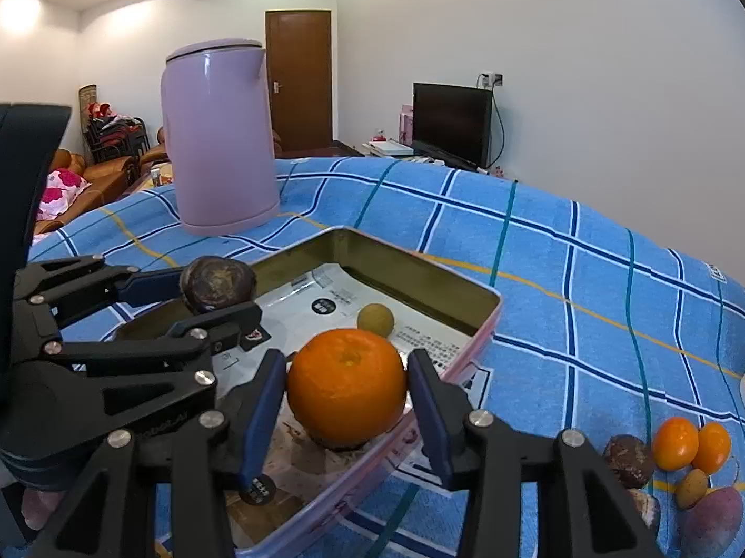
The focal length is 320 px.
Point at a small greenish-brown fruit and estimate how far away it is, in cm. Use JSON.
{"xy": [374, 318], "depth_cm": 20.9}
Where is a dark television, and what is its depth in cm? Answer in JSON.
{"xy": [450, 114], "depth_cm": 169.5}
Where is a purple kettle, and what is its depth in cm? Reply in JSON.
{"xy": [214, 85], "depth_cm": 27.7}
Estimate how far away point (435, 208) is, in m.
0.343
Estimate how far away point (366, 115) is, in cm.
320.4
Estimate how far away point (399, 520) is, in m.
0.116
